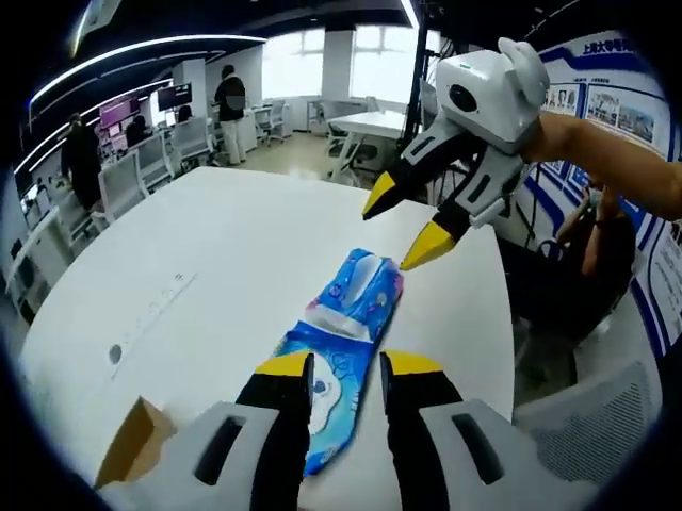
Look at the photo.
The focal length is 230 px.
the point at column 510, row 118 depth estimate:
0.10 meters
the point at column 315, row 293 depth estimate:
0.34 meters
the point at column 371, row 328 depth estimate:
0.26 meters
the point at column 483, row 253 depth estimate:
0.44 meters
